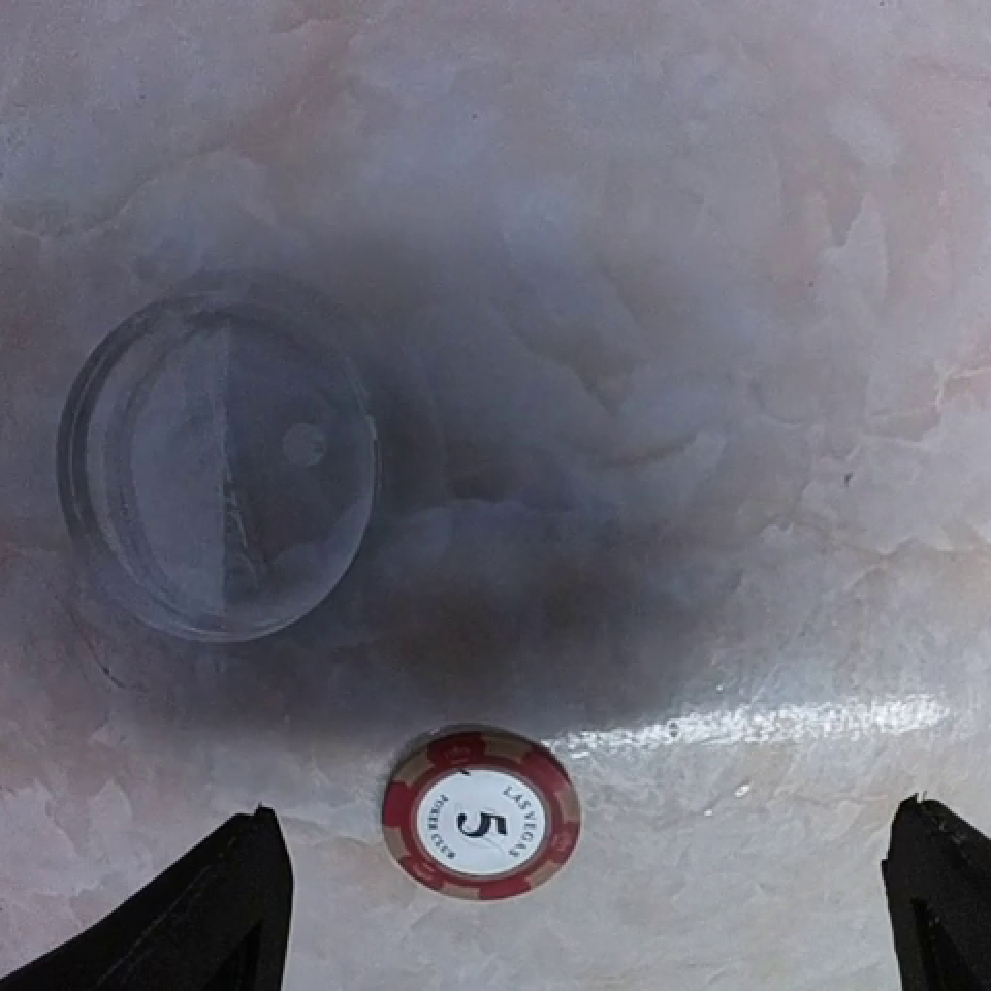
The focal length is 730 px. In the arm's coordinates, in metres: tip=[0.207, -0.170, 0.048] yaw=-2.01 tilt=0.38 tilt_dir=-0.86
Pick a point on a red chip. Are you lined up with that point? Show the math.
Red chip: at (480, 814)
Going straight down, the gripper lands at: (546, 733)
Offset right in the image ≈ -0.014 m
Offset up in the image ≈ -0.017 m
Image right, in the arm's axes = (cos(yaw), sin(yaw)) = (cos(-2.01), sin(-2.01)) = (-0.425, -0.905)
Image up, in the arm's axes = (-sin(yaw), cos(yaw)) = (0.905, -0.425)
Move = offset right × image right + offset up × image up = -0.014 × (-0.425, -0.905) + (-0.017) × (0.905, -0.425) = (-0.009, 0.020) m
Target = tip + move = (0.207, -0.170) + (-0.009, 0.020) = (0.198, -0.150) m
Distance to move = √((-0.009)² + 0.020²) = 0.022 m
Lined up (within 0.02 m)? 0.022 ≥ 0.02, so no
